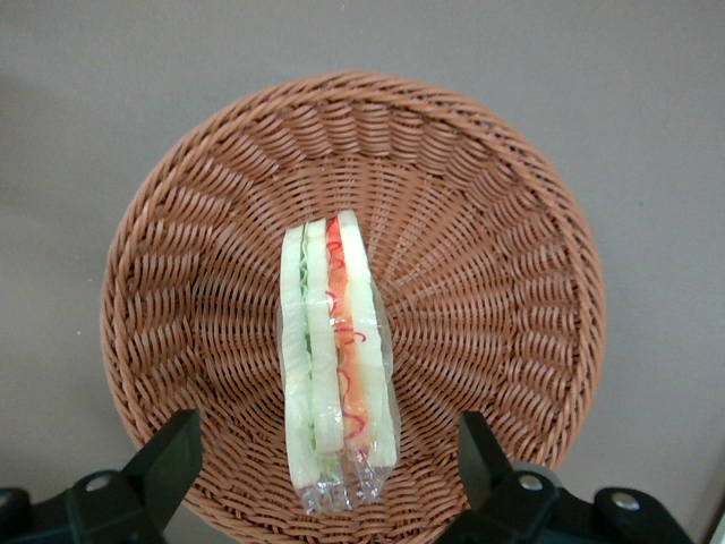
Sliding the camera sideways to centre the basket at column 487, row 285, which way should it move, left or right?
Right.

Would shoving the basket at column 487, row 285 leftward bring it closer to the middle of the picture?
Yes.

